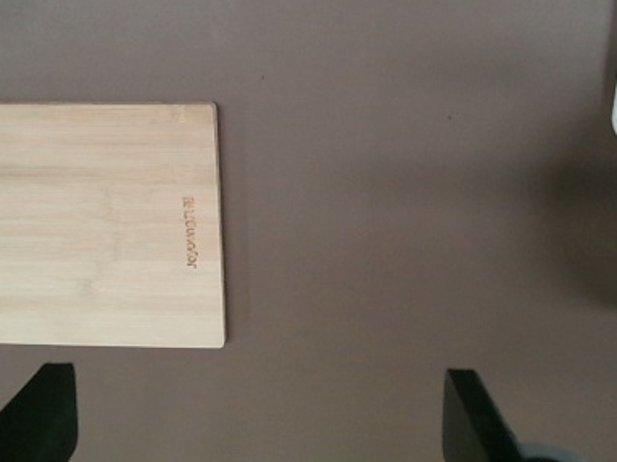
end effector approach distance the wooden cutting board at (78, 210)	40.6 centimetres
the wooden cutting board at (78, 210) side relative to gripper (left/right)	left
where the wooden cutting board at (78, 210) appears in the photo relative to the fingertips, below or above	above
